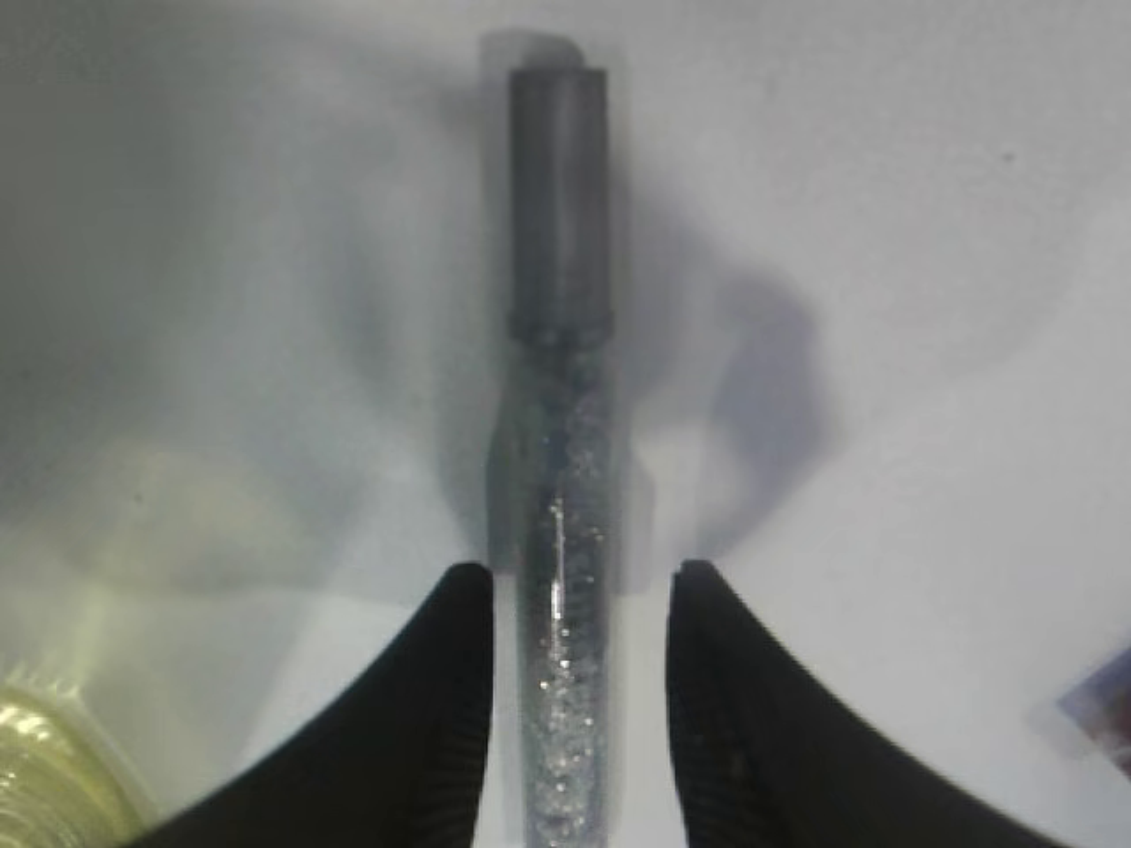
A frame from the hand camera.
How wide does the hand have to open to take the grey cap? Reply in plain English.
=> A gripper closing on the grey cap needs an opening of about 0.012 m.
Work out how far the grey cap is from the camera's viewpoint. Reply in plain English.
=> In this image, the depth of the grey cap is roughly 0.107 m.
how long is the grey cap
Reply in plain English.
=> The object referred to as the grey cap is roughly 0.034 m long.
